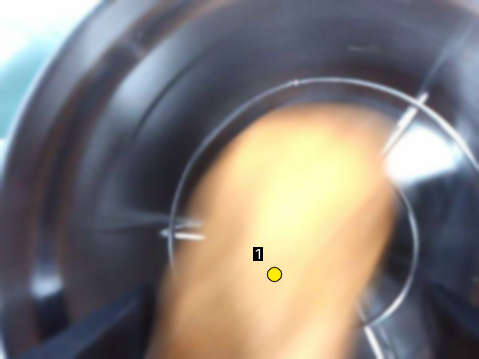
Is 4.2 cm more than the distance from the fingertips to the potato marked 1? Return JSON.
{"result": true}
